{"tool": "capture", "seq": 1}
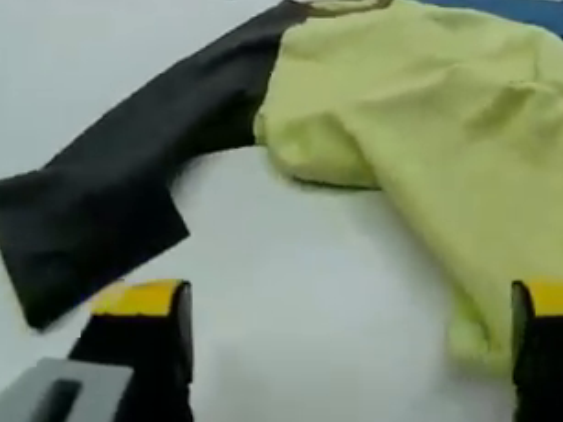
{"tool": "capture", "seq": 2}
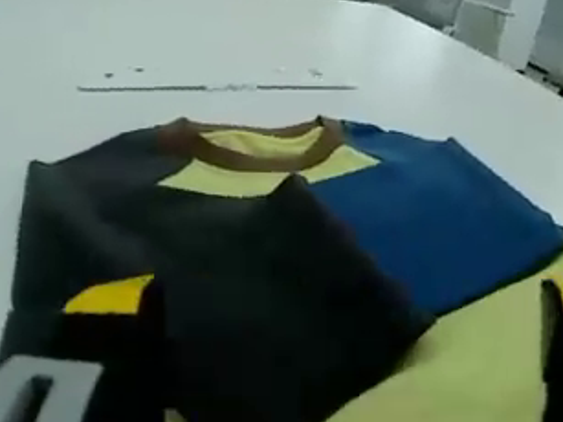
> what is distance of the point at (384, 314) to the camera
About 0.168 metres.
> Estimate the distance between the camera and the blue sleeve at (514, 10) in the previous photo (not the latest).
It's 0.357 metres away.
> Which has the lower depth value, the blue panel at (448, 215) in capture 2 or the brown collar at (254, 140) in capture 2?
I'd say the blue panel.
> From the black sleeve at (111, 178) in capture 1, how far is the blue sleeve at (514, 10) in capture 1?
I'd say 0.462 metres.
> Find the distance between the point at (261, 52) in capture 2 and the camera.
The depth is 0.467 metres.
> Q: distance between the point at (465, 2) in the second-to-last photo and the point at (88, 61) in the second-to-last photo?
Looks like 0.428 metres.
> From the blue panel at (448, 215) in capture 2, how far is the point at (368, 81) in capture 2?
Around 0.255 metres, point to point.
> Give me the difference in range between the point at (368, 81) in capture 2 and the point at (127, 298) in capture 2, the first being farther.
Depth difference is 0.335 metres.
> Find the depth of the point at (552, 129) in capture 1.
That's 0.188 metres.
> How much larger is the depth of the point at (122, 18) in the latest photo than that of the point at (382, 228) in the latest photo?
Approximately 0.290 metres.
